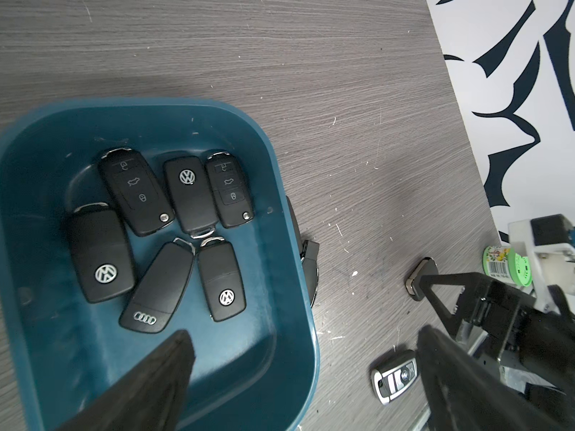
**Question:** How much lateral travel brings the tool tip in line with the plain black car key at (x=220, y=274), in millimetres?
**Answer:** Left: 71 millimetres.

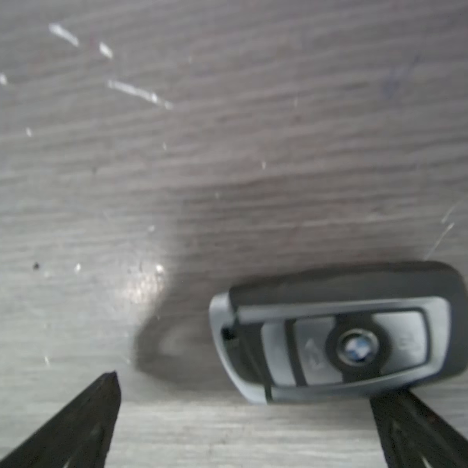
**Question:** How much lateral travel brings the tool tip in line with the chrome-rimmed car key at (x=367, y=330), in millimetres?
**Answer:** Right: 31 millimetres.

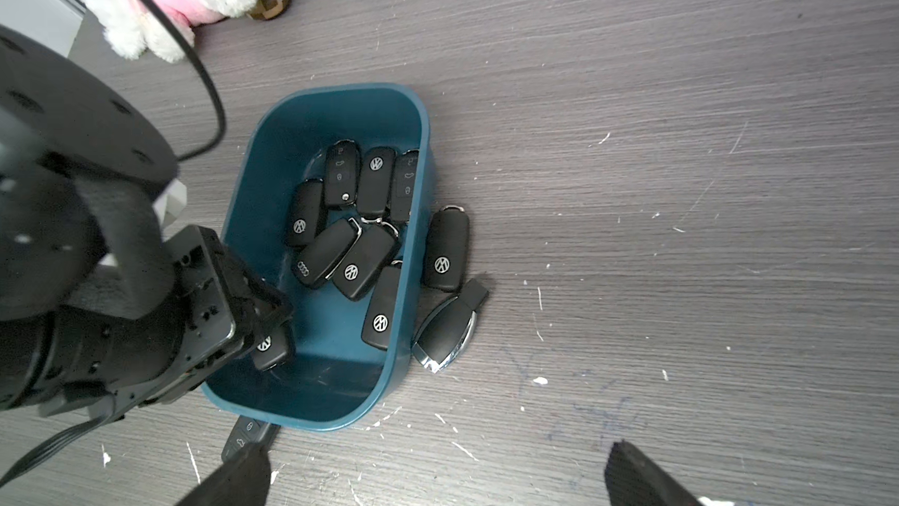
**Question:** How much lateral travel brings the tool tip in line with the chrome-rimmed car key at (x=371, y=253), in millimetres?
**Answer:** Left: 69 millimetres.

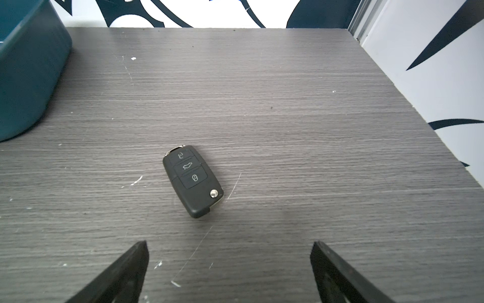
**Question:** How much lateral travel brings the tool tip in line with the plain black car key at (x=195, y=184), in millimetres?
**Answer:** Left: 35 millimetres.

